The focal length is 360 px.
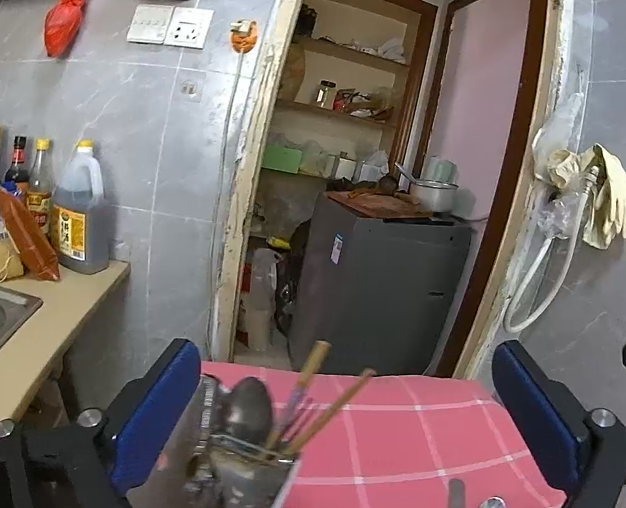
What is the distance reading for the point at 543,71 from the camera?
2.418 feet

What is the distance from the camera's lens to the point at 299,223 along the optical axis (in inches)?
79.28

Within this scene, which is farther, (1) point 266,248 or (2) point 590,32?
(1) point 266,248

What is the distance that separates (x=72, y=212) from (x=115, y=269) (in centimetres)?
15.2

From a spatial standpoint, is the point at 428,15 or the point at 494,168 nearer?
the point at 494,168

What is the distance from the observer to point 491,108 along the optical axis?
4.036 feet

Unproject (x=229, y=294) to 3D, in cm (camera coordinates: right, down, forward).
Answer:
(-18.7, 9.1, 78.5)

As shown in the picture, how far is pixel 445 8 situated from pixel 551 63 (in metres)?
1.318

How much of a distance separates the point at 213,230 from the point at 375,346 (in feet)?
2.793

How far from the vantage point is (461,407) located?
444 millimetres

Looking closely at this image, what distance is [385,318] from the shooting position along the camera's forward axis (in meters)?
1.291

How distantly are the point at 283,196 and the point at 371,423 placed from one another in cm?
174.0

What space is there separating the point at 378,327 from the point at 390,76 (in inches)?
60.56

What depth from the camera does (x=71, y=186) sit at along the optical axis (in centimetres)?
56.9

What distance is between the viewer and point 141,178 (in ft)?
2.177

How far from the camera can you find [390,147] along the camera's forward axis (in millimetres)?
1983

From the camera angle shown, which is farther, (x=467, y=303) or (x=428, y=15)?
(x=428, y=15)

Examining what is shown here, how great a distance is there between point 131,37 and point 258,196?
1493mm

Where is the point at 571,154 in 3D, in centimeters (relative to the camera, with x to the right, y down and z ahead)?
(63.5, -24.4, 68.8)

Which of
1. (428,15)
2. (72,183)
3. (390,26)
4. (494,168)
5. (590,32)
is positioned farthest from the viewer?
(390,26)

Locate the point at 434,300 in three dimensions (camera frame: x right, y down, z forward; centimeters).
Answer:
(46.3, 18.1, 131.0)

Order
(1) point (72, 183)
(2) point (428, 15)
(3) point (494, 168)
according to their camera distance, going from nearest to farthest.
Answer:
(1) point (72, 183) → (3) point (494, 168) → (2) point (428, 15)

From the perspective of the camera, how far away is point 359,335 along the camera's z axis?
129.8cm
